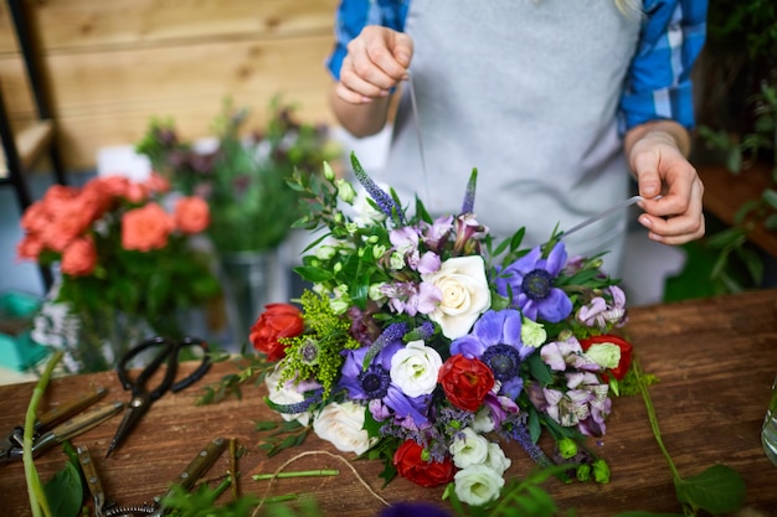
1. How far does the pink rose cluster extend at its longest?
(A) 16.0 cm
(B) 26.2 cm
B
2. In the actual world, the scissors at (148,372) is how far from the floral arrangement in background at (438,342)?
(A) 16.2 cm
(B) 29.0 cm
B
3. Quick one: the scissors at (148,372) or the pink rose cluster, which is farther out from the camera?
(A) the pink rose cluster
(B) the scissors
A
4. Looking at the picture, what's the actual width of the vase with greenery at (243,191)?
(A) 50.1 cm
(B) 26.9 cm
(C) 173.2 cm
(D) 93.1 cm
B
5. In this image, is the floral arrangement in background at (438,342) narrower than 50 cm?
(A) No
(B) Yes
B
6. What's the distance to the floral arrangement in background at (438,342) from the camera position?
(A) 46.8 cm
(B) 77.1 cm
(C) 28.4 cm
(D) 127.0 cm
B
